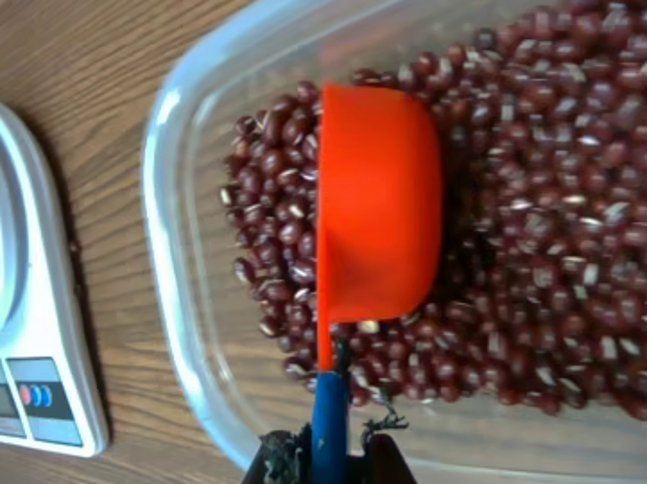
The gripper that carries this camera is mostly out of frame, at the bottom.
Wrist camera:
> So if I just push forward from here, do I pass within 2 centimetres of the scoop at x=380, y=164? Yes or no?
No.
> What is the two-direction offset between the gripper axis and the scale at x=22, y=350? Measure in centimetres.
19.7 centimetres to the left, 12.7 centimetres down.
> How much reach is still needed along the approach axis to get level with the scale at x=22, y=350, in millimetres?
217 millimetres.
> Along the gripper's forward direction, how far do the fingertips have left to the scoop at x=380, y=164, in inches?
2.1 inches.
